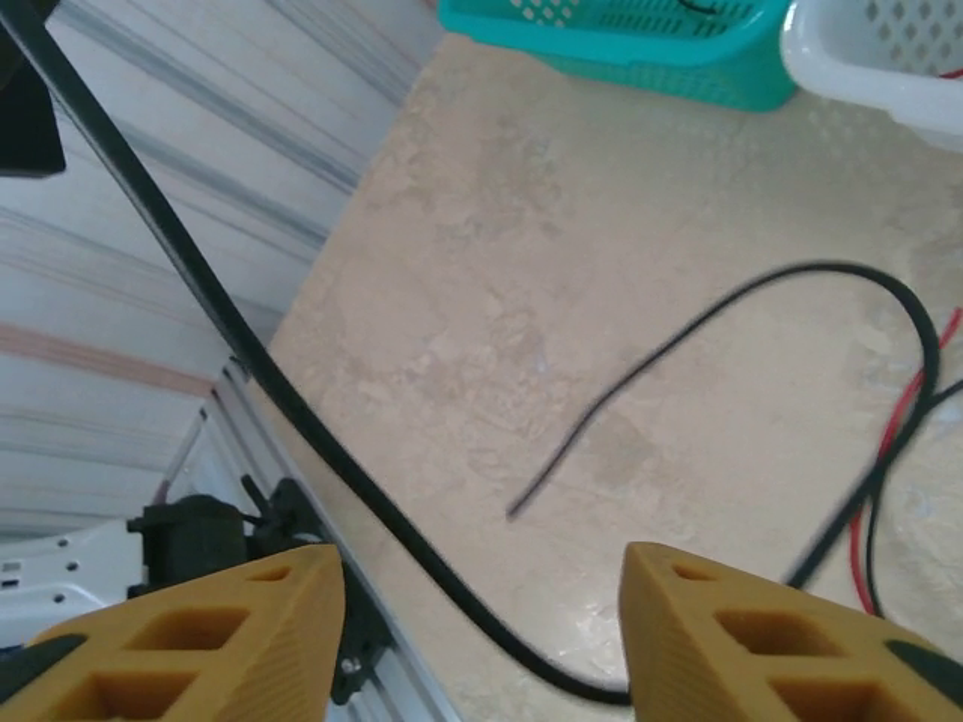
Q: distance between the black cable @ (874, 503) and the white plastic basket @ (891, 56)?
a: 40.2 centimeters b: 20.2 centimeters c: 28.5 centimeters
b
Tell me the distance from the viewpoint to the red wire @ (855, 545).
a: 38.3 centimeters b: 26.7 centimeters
b
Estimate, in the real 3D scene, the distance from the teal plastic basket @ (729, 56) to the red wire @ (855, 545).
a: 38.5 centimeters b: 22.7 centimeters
b
